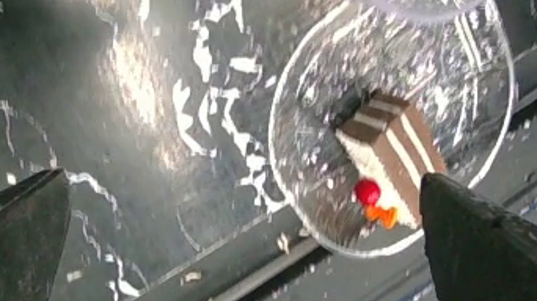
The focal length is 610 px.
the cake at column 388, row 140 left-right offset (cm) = right by 7
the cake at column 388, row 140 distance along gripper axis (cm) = 10
